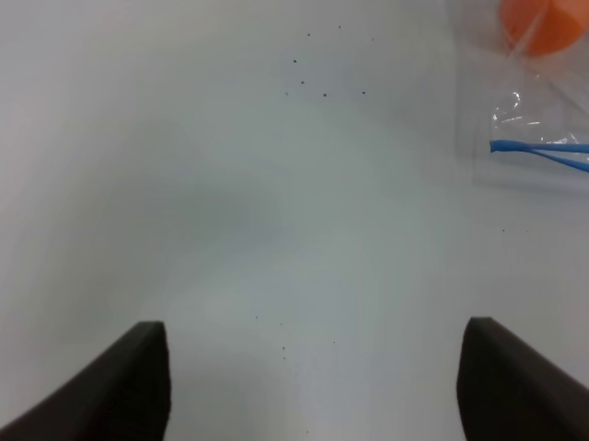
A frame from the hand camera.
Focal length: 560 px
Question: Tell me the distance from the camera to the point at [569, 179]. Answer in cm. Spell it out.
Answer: Forty-four centimetres.

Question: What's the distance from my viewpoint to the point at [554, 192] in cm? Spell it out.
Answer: Forty-four centimetres.

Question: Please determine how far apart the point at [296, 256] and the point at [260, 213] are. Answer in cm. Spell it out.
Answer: Four centimetres.

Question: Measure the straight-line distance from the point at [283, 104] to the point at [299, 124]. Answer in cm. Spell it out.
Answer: Two centimetres.

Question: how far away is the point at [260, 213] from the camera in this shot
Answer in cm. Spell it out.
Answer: Forty-two centimetres.

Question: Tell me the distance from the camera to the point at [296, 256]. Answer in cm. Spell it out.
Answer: Forty-one centimetres.

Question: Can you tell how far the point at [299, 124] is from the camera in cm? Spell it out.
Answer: Forty-five centimetres.

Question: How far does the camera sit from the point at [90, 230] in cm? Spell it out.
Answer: Forty-one centimetres.

